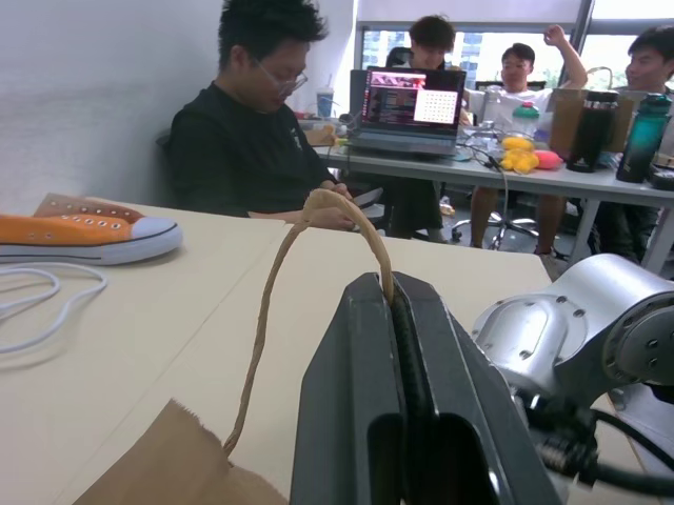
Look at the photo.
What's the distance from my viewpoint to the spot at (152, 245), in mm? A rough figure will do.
550
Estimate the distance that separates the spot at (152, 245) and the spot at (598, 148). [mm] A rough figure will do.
1144
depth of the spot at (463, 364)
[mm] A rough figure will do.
65
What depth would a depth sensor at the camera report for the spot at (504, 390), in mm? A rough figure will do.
64
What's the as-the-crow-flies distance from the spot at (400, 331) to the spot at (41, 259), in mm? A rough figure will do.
594
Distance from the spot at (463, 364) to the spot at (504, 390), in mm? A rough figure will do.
7
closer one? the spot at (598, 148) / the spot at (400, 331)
spot at (400, 331)
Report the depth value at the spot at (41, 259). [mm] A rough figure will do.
523
